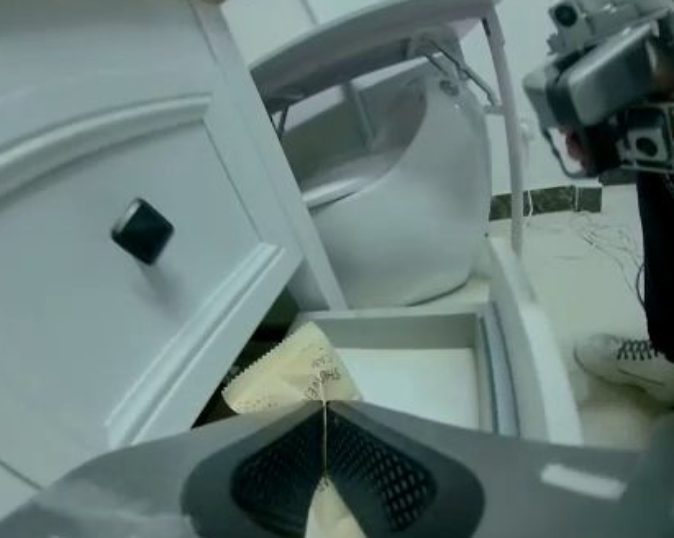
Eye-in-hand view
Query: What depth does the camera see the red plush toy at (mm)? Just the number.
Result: no red plush toy in view
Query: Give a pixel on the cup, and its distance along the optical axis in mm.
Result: not visible
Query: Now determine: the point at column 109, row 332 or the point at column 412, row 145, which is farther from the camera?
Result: point at column 412, row 145
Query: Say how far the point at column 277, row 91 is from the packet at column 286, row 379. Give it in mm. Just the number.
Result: 666
